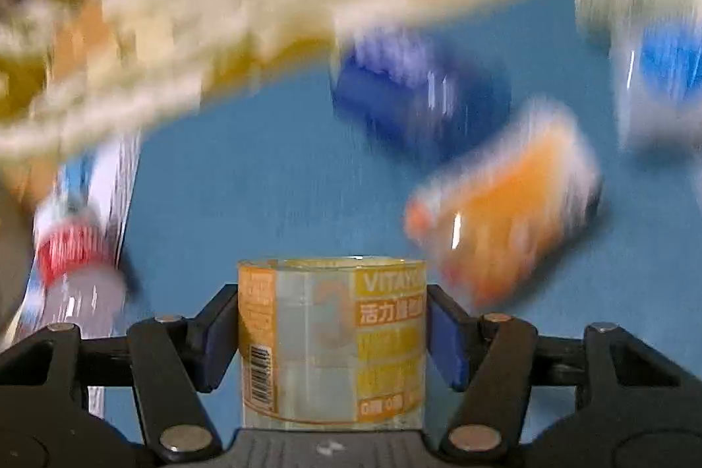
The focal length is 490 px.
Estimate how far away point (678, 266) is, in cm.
19.3
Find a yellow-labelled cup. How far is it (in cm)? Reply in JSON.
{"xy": [331, 341], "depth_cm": 10.8}
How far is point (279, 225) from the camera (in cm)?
31.3
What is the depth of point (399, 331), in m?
0.112
